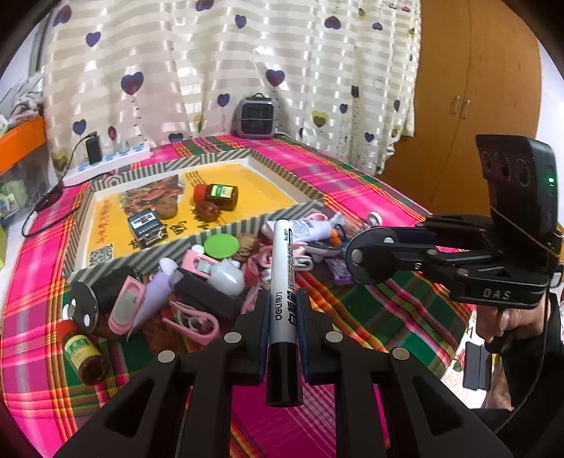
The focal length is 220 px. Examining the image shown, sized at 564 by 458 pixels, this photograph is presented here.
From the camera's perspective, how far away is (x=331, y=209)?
322 millimetres

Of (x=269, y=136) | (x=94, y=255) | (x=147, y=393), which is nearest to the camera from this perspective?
(x=147, y=393)

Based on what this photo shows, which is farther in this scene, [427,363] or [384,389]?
[427,363]

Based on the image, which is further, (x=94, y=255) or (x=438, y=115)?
(x=438, y=115)

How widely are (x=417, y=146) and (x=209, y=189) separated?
1.06 meters

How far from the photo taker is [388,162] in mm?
1014

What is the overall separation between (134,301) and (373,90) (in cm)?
102.9

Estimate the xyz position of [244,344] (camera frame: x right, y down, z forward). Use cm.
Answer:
(-1.4, 4.0, 7.6)

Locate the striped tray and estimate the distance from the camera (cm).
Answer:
[169,169], 34.2 cm

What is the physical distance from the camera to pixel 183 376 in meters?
0.06

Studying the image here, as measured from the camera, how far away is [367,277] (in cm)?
14.8

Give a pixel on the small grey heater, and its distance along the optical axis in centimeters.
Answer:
(256,116), 56.4 centimeters

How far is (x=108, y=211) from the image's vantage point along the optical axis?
0.26 metres

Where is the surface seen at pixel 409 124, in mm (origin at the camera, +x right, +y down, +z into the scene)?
(635, -574, 835)

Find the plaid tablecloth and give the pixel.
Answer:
(370, 317)

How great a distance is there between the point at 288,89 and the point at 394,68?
55.3 centimetres

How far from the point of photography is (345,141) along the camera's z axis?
0.88m

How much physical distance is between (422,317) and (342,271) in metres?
0.10

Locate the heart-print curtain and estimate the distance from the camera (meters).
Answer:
(212, 70), 0.448 meters

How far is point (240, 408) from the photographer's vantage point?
4.50 inches

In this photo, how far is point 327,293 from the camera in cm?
20.1
